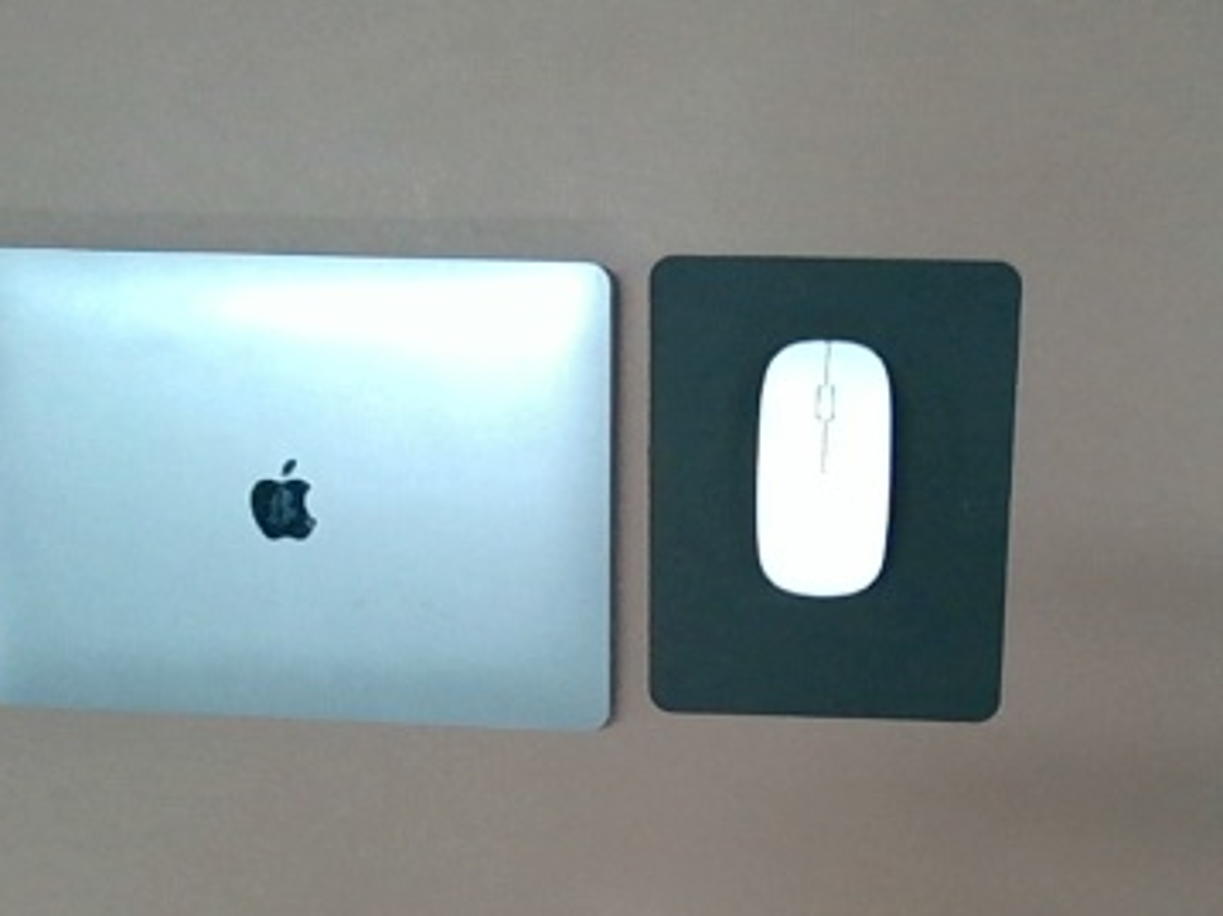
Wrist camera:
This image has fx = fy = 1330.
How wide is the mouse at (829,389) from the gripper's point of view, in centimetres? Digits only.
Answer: 6
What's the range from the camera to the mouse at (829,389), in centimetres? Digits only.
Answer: 58
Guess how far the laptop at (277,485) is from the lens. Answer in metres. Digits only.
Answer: 0.60
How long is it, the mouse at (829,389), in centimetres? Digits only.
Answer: 11
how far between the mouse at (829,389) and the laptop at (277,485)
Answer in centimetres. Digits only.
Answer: 25
